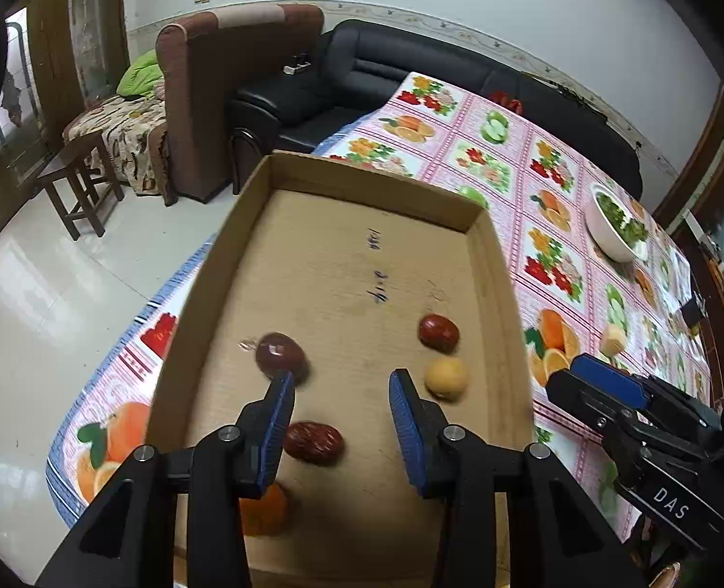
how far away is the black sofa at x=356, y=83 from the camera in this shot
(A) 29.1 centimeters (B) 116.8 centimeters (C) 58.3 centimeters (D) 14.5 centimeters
(B) 116.8 centimeters
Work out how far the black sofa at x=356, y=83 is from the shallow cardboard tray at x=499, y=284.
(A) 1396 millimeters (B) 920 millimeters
(A) 1396 millimeters
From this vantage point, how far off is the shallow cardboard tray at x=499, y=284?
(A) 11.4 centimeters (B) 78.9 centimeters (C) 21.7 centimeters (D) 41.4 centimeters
(C) 21.7 centimeters
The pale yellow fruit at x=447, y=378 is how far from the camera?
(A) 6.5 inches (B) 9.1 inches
(A) 6.5 inches
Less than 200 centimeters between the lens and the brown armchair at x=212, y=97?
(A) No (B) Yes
(B) Yes
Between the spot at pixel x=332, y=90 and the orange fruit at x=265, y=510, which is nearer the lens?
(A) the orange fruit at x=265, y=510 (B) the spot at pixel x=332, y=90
(A) the orange fruit at x=265, y=510
